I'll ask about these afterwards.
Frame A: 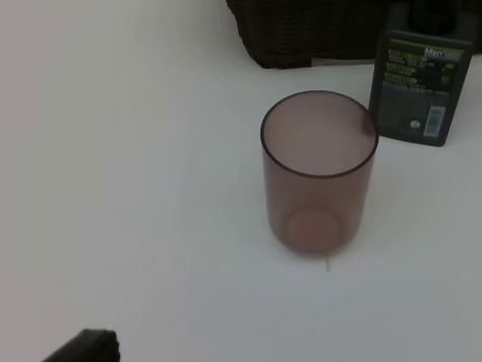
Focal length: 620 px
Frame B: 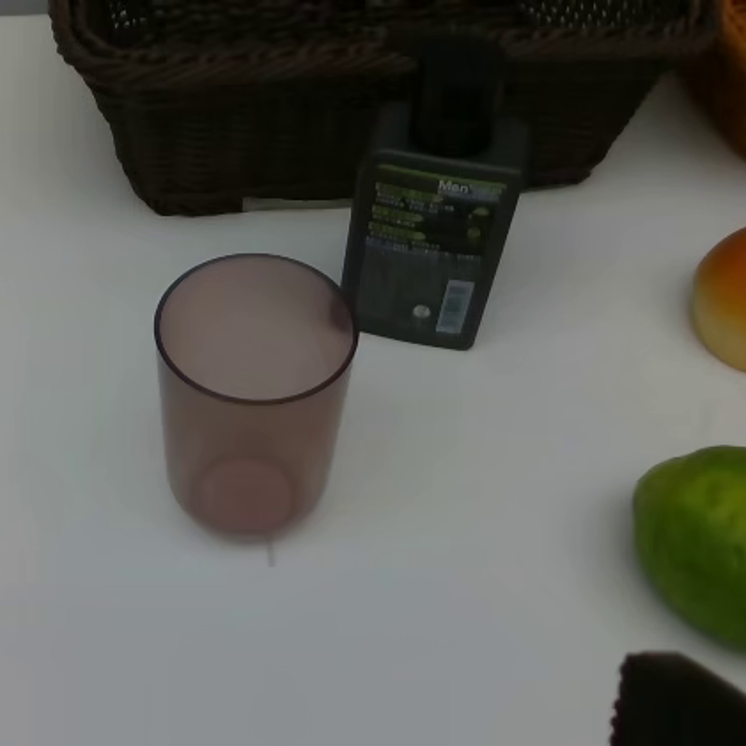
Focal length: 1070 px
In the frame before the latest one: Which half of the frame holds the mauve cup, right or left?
Right
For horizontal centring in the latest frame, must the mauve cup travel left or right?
Right
